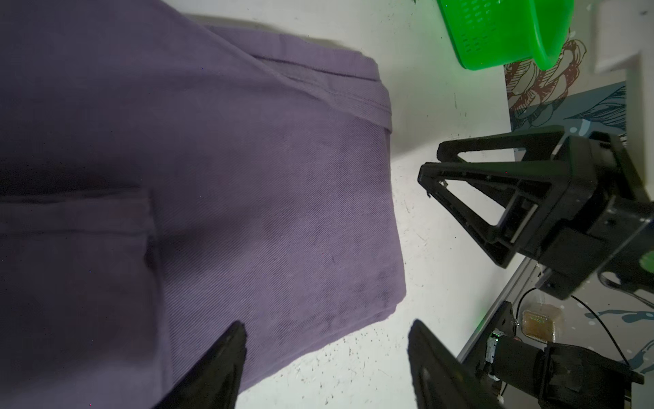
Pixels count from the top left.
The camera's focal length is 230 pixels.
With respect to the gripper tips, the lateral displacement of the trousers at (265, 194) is 1.6 in left.
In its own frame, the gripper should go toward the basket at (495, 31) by 8.6 in right and 5.4 in up.
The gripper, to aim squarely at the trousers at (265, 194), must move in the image up.
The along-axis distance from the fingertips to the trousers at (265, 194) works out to 3.1 in.
